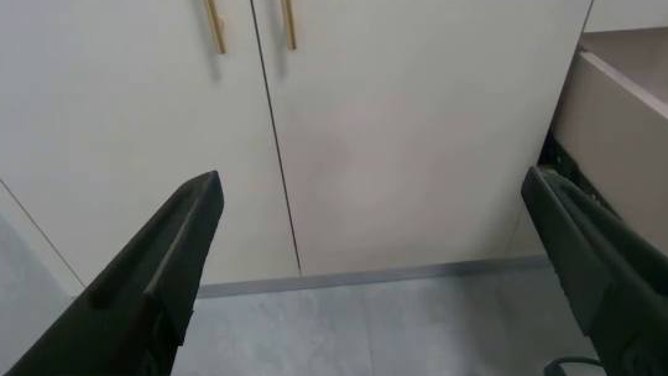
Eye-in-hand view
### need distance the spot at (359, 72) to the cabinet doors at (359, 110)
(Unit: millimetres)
It's about 54 millimetres.

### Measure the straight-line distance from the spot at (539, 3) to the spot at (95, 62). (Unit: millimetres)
About 522 millimetres, straight-line.

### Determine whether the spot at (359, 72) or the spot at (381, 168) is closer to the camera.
the spot at (359, 72)

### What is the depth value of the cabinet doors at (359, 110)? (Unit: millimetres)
That's 546 millimetres.

